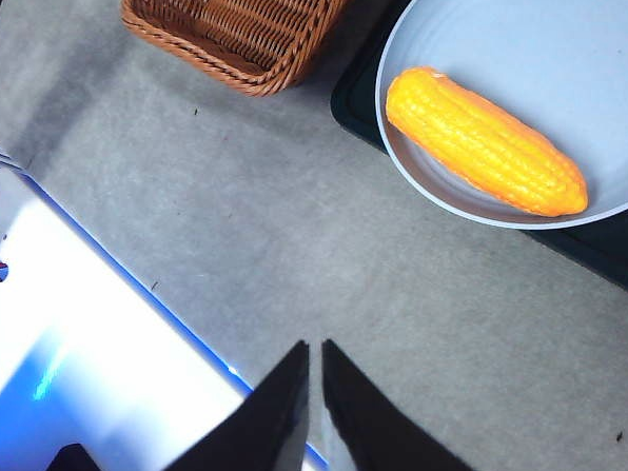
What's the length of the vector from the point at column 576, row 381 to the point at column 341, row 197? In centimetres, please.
19.2cm
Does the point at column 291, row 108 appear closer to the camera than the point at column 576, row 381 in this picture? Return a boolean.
False
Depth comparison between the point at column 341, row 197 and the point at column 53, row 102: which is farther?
The point at column 53, row 102
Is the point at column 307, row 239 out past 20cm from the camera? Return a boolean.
True
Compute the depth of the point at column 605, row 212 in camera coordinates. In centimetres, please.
26.2cm
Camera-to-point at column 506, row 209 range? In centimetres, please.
29.2cm
